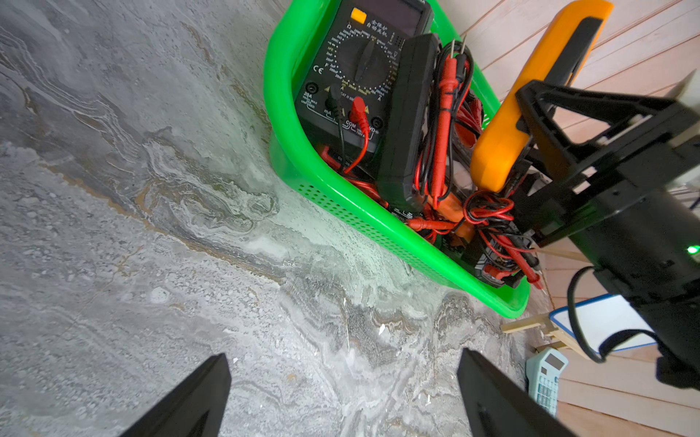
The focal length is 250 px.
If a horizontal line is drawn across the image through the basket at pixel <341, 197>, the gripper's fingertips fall below it.
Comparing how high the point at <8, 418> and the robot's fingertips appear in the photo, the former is lower.
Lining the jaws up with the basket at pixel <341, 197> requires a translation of 0.2 cm to the left and 3.3 cm up.
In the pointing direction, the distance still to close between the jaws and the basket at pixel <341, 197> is 7.9 cm.
